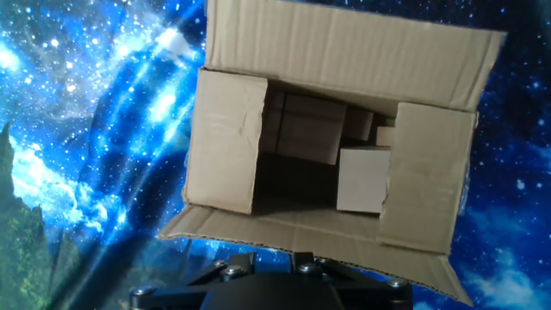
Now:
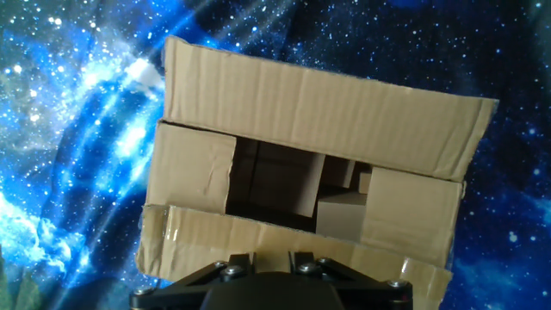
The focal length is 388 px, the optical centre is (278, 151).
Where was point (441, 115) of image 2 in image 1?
[456, 49]
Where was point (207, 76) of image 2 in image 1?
[246, 22]
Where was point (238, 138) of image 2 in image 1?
[269, 81]
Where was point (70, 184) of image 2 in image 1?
[106, 149]
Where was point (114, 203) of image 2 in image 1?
[149, 164]
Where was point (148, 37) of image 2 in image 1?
[176, 8]
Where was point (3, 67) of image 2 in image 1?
[41, 42]
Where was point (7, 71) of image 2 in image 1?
[44, 45]
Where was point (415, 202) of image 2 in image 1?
[433, 132]
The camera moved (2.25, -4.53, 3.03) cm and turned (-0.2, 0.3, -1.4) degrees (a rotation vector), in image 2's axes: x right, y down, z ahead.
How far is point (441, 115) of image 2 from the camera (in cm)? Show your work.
In image 1: (456, 49)
Lens distortion: small
Without the rotation = (456, 49) rotated by (0.2, -0.3, 1.4) degrees = (456, 52)
Parallax in y = 52 - 115 = -63 px
Pixels from centre = 52 - 151 = -99 px
Depth = (focal length × move down - pixels from centre × move ahead) / parallax = (388 × (-4.53) - (-99) × 3.03) / (-63) = (-1757.64 - (-299.97)) / (-63) = -1457.67 / (-63) = 23.1 cm
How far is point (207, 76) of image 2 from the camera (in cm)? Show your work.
In image 1: (246, 22)
Lens distortion: small
Without the rotation = (246, 22) rotated by (0.2, -0.3, 1.4) degrees = (247, 20)
Parallax in y = 20 - 76 = -56 px
Pixels from centre = 20 - 151 = -131 px
Depth = (focal length × move down - pixels from centre × move ahead) / parallax = (388 × (-4.53) - (-131) × 3.03) / (-56) = (-1757.64 - (-396.93)) / (-56) = -1360.71 / (-56) = 24.3 cm
